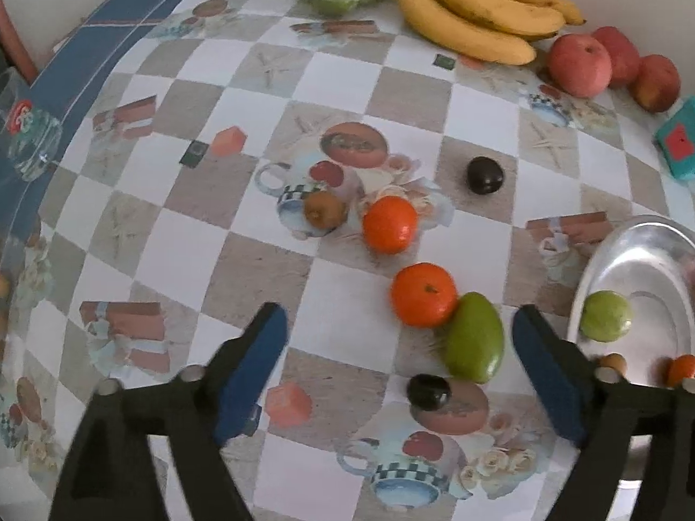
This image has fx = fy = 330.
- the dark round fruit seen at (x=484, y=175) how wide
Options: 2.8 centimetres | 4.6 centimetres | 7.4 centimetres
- 2.8 centimetres
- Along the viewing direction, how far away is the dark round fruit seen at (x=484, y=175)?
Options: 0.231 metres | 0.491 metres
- 0.231 metres
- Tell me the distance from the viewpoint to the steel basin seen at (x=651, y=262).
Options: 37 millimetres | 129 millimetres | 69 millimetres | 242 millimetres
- 242 millimetres
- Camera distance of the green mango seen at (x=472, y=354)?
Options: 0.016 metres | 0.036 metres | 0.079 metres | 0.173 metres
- 0.173 metres
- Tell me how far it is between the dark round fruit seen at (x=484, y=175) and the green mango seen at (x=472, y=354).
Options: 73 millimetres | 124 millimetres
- 124 millimetres
